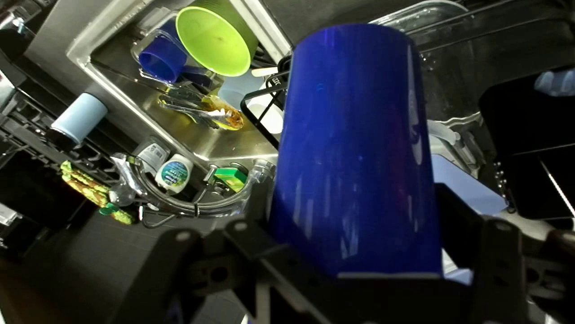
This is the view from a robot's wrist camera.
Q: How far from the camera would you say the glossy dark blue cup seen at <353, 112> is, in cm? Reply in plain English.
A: 13.2cm from the camera.
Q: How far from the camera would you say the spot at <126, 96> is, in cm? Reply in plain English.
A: 75.3cm from the camera.
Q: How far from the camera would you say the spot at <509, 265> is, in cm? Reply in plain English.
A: 9.2cm from the camera.
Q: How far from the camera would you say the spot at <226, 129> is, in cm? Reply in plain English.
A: 89.6cm from the camera.
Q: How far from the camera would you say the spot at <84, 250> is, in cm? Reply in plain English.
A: 134.5cm from the camera.
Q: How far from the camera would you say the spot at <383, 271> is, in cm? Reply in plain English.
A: 11.0cm from the camera.
